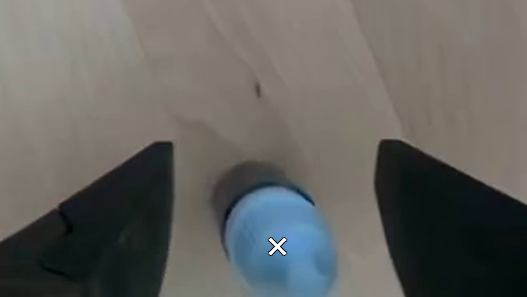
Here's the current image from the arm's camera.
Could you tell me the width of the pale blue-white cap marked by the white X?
0.023 meters
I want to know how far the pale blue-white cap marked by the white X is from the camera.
0.093 meters
